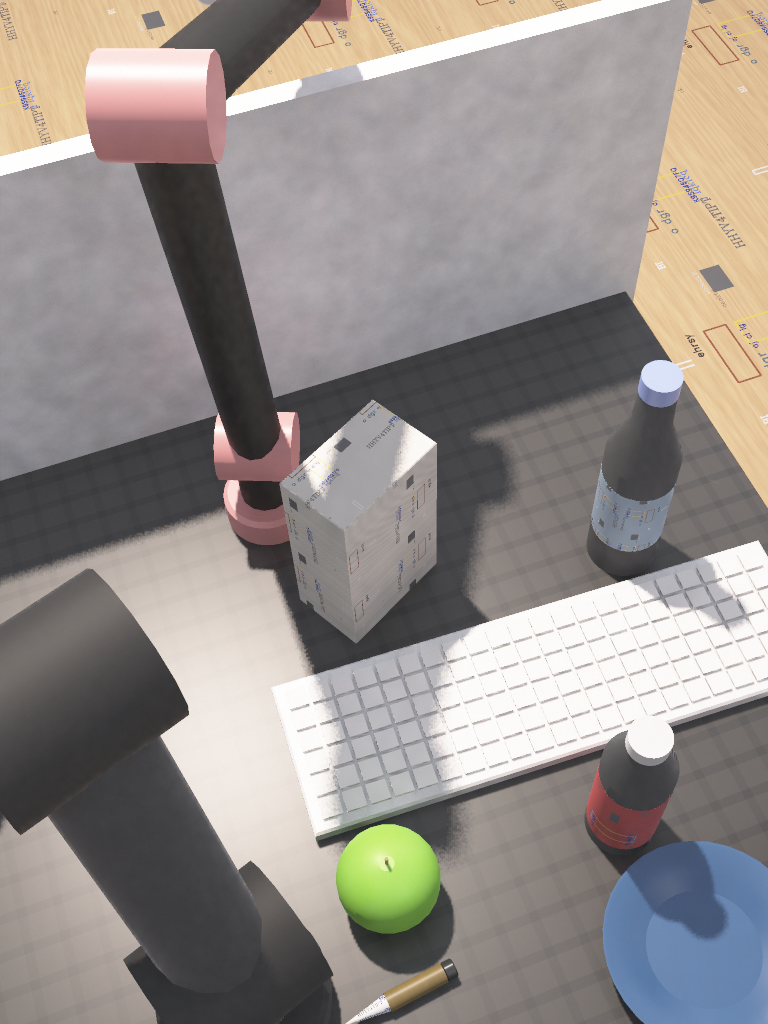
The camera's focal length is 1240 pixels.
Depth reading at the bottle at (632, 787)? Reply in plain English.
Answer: Depth: 82.9 cm.
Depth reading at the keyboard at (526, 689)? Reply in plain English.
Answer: Depth: 98.7 cm.
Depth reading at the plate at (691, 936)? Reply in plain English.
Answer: Depth: 89.0 cm.
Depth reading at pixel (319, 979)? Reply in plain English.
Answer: Depth: 78.5 cm.
